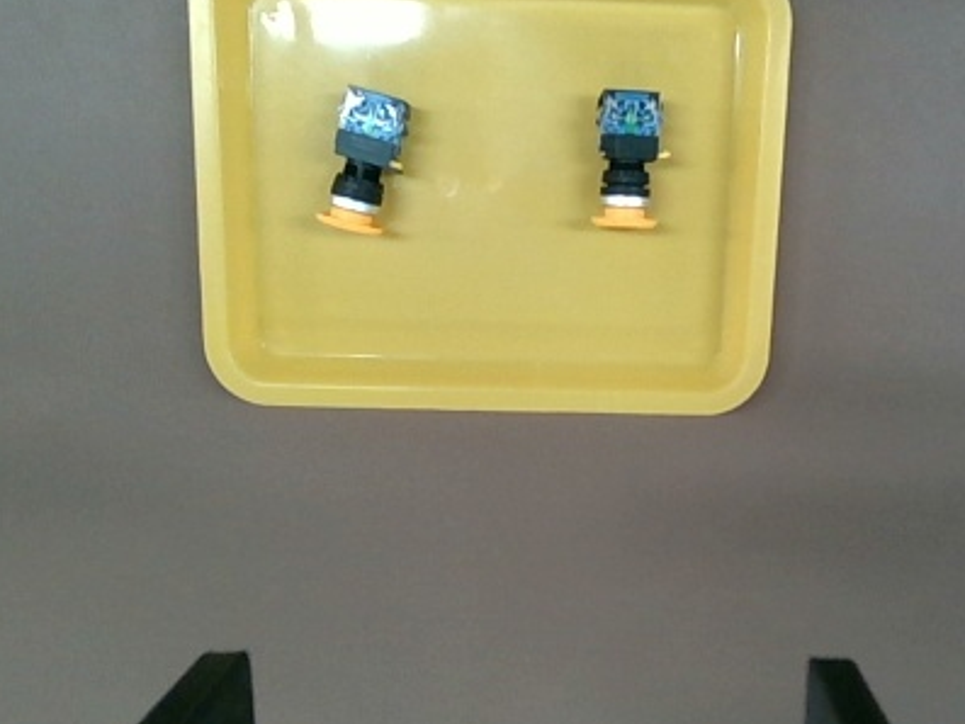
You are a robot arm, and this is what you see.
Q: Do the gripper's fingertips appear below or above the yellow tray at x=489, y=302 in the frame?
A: The gripper's fingertips appear below the yellow tray at x=489, y=302 in the frame.
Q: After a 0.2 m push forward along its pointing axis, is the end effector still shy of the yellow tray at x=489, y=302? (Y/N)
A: Y
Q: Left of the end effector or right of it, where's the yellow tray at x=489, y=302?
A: For the yellow tray at x=489, y=302, it's left.
